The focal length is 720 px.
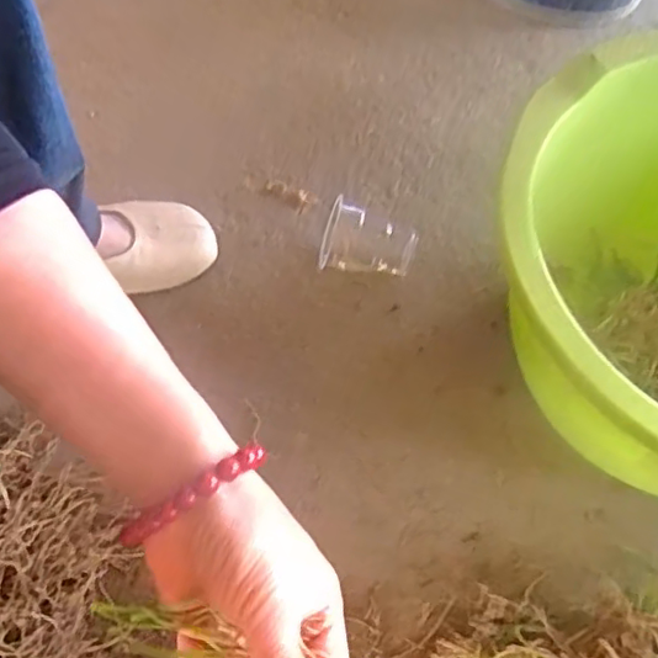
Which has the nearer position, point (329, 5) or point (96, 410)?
point (96, 410)

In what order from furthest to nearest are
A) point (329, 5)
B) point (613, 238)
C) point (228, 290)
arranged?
point (329, 5)
point (613, 238)
point (228, 290)

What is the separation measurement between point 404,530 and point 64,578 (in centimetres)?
23.8

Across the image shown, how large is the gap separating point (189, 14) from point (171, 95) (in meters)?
0.15

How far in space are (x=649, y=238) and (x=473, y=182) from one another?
0.573ft

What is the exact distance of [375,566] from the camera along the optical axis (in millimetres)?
506

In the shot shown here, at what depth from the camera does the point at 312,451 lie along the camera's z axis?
55.2 centimetres

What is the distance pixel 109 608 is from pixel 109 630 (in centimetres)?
1.6

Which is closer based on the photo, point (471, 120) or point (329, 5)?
point (471, 120)

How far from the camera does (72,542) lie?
0.48m

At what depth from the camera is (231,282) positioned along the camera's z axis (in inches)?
25.35

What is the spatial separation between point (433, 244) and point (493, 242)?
56 mm

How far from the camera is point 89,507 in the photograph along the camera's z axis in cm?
50.5

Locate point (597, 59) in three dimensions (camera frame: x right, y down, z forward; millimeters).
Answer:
(198, -198, 538)

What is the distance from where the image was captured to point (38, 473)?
1.702 ft

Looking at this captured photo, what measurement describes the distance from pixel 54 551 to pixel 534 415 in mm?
375

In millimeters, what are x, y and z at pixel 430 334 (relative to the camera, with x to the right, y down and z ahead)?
(89, 6, 630)

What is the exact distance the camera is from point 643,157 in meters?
0.64

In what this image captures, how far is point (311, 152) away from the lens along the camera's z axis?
0.72 m

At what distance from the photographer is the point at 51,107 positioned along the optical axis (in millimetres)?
436

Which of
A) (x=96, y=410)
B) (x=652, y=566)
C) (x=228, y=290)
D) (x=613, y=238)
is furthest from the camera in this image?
(x=613, y=238)

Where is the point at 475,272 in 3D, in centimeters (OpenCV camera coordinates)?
(13.4, -5.0, 66.2)
